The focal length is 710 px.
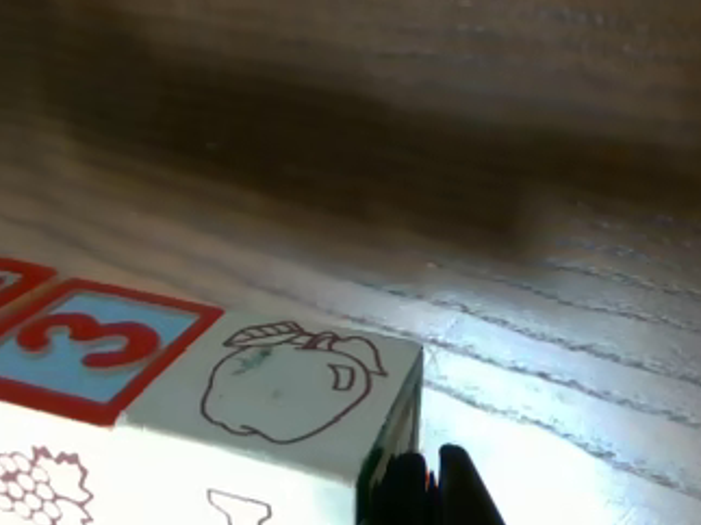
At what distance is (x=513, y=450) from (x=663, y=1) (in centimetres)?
9.3

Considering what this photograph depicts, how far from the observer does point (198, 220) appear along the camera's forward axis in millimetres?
172

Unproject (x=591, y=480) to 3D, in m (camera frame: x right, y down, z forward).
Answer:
(0.050, 0.045, 0.142)

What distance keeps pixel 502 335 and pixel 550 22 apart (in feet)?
0.204

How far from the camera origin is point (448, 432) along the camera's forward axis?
15.4cm

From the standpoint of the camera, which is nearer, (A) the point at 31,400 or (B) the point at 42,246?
(A) the point at 31,400

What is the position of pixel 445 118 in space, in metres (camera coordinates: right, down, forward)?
(0.019, -0.029, 0.139)

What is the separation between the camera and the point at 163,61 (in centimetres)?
16.7

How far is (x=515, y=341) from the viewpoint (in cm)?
14.3

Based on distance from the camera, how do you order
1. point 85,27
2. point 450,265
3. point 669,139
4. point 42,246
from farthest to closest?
point 42,246 → point 85,27 → point 450,265 → point 669,139

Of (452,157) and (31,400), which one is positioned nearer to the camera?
(31,400)

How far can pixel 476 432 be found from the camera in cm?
15.1

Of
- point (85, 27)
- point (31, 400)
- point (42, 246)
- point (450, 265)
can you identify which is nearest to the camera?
point (31, 400)

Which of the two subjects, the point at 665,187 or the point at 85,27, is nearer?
the point at 665,187

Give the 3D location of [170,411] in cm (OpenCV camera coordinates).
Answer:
(-2.3, 1.9, 9.3)

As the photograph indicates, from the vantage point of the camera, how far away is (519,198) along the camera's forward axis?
136mm

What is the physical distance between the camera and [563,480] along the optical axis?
14.4 cm

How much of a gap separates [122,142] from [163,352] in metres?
0.089

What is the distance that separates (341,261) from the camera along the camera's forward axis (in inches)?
6.17

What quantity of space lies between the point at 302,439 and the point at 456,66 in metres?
0.082

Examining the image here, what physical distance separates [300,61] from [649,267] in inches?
3.27

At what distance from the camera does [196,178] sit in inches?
6.68

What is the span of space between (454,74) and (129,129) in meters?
0.083
